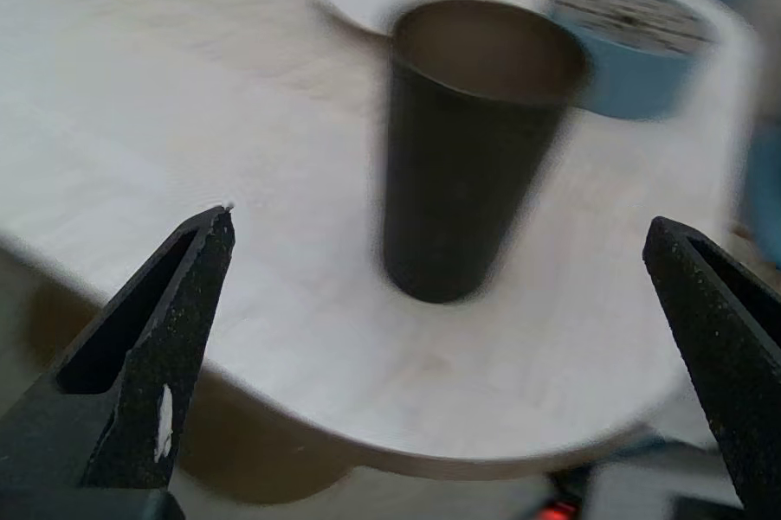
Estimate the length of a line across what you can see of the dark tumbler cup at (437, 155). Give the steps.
Physical size ≈ 12.7 cm
Edges: (383, 259), (515, 7)
Apparent size = √((515 - 383)² + (259 - 7)²) = 284 px
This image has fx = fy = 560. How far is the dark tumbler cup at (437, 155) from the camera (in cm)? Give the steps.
Distance from the camera = focal length · physical size / apparent size = 560 · 12.7 / 284 = 25.0 cm
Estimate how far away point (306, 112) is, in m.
0.400
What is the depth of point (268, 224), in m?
0.311
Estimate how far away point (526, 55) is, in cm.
23.5
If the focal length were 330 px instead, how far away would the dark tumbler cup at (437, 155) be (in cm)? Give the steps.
Distance from the camera = focal length · physical size / apparent size = 330 · 12.7 / 284 = 14.8 cm
